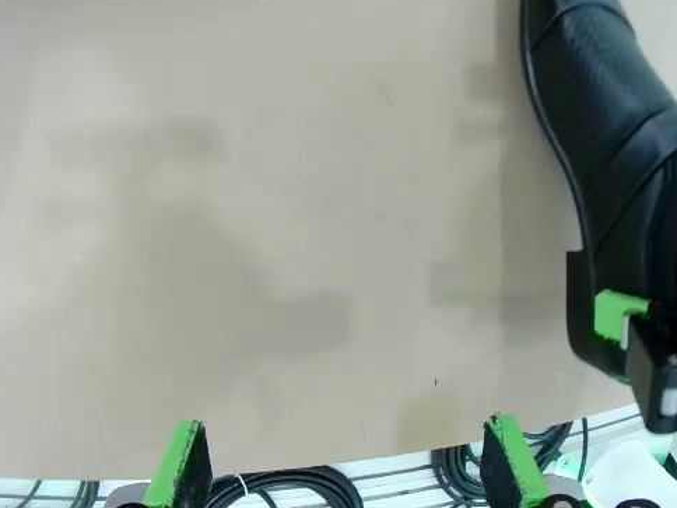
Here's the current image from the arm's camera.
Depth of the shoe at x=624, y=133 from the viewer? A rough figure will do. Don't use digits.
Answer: nine inches
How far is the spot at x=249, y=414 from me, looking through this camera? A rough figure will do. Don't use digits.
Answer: eleven inches
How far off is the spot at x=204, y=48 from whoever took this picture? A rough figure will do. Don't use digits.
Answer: ten inches
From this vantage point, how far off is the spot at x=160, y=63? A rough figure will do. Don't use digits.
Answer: nine inches
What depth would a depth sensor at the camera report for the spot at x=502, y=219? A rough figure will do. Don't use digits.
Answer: twelve inches
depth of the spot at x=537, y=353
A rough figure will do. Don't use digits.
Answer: thirteen inches
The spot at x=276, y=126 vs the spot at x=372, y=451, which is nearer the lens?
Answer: the spot at x=276, y=126
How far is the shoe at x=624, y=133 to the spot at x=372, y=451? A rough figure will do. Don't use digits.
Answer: ten inches
